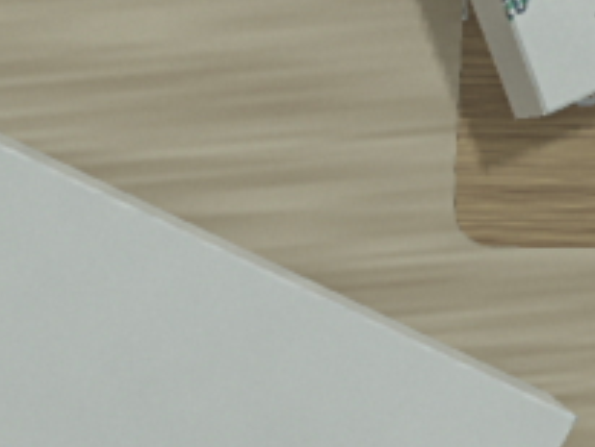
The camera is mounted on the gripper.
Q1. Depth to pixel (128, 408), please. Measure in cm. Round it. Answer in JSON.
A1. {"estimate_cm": 20}

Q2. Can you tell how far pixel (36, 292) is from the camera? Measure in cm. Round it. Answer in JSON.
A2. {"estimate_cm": 19}

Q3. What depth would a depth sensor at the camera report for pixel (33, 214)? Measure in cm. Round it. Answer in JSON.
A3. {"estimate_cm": 19}

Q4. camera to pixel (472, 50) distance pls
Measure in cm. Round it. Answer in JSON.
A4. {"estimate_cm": 22}

